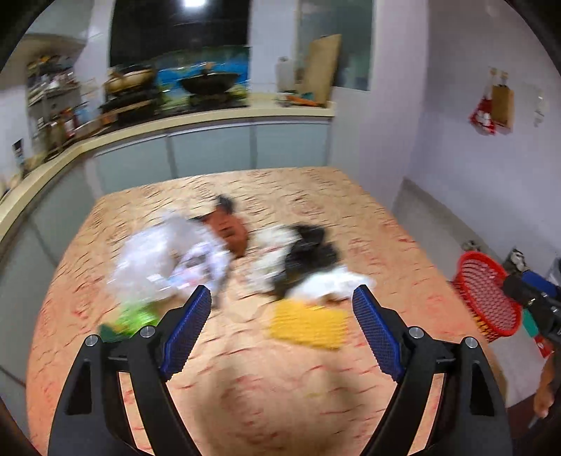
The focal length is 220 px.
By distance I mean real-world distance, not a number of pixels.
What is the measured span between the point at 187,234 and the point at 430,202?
228.1 cm

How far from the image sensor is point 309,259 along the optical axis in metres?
0.214

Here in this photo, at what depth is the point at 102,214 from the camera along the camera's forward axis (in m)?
0.357

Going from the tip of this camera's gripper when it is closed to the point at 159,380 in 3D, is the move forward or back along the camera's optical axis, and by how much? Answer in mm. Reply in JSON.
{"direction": "back", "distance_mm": 84}

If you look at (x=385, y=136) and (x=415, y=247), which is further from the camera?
(x=385, y=136)

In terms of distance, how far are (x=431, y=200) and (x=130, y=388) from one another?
2.406 metres

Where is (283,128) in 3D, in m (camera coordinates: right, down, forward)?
(0.017, -0.463, 0.883)

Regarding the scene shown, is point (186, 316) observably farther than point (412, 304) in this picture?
No

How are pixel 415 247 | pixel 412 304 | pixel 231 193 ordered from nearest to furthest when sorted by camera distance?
pixel 412 304, pixel 415 247, pixel 231 193

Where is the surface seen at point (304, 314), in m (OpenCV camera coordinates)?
(0.025, 0.083, 0.209)

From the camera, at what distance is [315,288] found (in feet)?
0.719

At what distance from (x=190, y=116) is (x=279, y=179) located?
545 mm

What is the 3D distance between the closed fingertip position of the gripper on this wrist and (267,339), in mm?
103

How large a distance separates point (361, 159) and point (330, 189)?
47.3cm

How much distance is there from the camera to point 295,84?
111.0cm

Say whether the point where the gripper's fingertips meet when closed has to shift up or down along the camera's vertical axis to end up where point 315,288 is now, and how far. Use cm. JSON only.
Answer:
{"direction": "down", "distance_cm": 2.3}

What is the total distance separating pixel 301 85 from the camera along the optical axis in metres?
1.010

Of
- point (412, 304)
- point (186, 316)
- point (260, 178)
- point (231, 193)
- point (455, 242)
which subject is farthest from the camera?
point (455, 242)

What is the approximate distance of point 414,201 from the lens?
1.838m

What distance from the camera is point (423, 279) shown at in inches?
10.37

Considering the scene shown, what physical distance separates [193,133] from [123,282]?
0.773 metres

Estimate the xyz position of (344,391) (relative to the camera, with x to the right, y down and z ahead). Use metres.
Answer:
(0.060, 0.149, 0.156)

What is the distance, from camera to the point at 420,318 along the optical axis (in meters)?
0.214

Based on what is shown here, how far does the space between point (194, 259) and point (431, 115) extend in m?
2.318

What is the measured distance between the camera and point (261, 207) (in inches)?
15.11

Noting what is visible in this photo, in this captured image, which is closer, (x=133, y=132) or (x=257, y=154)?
(x=133, y=132)

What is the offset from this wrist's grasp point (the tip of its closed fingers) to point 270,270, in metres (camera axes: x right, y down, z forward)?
(-0.010, 0.008, 0.114)
